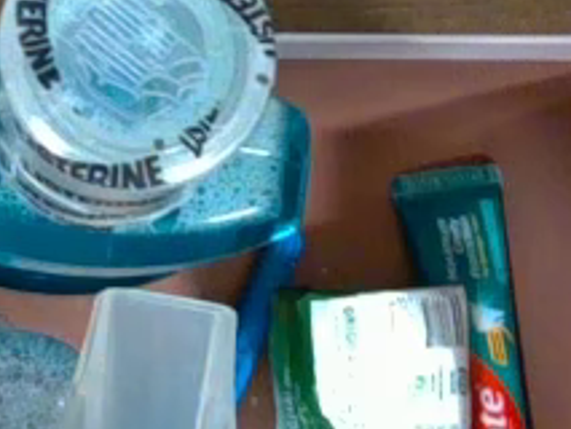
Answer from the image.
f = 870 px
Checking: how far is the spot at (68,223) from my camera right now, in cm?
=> approximately 12.0 centimeters
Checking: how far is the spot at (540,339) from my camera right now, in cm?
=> approximately 28.5 centimeters
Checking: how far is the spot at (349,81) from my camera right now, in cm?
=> approximately 23.9 centimeters
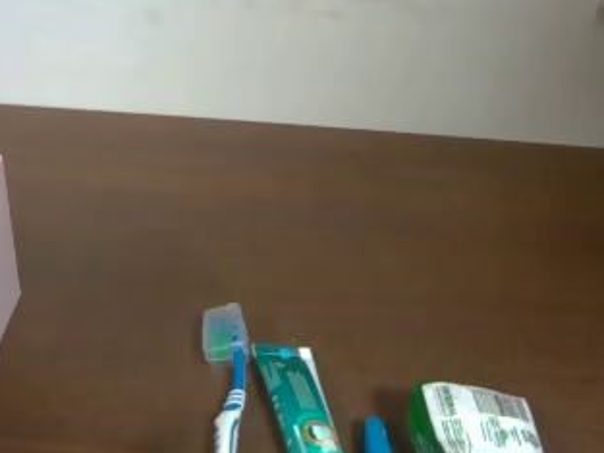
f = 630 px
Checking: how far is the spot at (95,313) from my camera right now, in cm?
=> approximately 36.2 centimeters
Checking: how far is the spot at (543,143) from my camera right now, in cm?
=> approximately 66.4 centimeters
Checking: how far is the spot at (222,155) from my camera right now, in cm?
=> approximately 55.6 centimeters
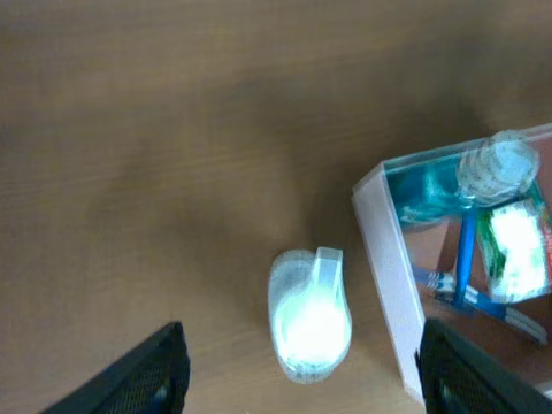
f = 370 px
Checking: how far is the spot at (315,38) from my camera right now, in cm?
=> approximately 39.2 centimeters
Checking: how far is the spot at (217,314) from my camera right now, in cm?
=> approximately 34.4 centimeters
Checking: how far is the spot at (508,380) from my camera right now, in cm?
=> approximately 6.0 centimeters
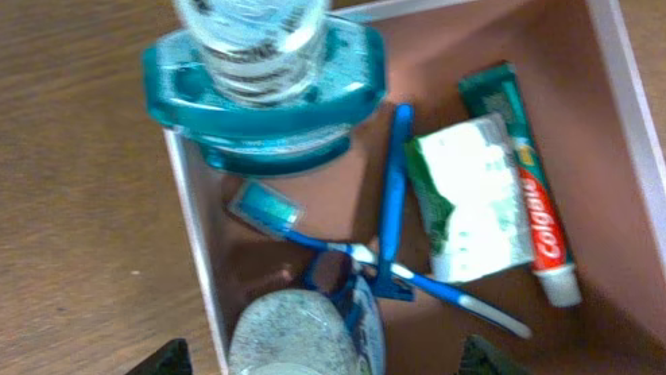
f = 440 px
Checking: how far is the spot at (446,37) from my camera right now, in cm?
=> approximately 25.4 centimeters
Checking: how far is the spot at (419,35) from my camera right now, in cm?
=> approximately 23.4 centimeters
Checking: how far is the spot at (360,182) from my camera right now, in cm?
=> approximately 26.5 centimeters
